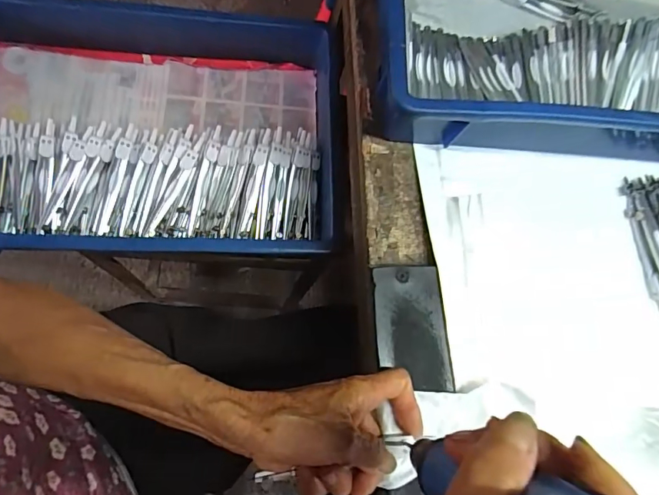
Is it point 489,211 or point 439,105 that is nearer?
point 439,105

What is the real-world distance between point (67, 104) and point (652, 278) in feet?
2.162

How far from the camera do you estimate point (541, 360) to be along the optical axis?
36.2 cm

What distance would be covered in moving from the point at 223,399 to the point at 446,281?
19.3 centimetres

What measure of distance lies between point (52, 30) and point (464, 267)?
1.809ft

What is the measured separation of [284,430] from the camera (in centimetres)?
25.7

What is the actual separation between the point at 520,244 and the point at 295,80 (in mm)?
361

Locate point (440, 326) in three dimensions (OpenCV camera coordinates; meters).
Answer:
(0.083, 0.059, 0.345)

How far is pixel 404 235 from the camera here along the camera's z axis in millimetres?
371

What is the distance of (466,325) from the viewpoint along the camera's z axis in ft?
1.170

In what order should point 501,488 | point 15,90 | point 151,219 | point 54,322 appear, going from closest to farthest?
point 501,488 < point 54,322 < point 151,219 < point 15,90

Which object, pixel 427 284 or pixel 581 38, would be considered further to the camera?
pixel 581 38

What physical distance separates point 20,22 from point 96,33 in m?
0.086

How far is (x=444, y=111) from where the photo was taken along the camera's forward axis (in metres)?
0.321

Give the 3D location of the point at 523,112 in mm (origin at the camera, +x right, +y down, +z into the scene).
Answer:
(141, -99, 331)

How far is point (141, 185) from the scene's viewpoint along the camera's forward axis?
1.603ft

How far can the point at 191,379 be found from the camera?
26.9 centimetres

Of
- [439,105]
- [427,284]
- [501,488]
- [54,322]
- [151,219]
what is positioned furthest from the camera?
[151,219]

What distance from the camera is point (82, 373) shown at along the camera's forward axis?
0.268 m

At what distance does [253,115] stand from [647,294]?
460 millimetres

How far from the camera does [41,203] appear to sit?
0.472 m

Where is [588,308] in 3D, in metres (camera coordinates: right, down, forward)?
(0.216, 0.050, 0.388)

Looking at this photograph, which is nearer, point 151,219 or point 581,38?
point 581,38
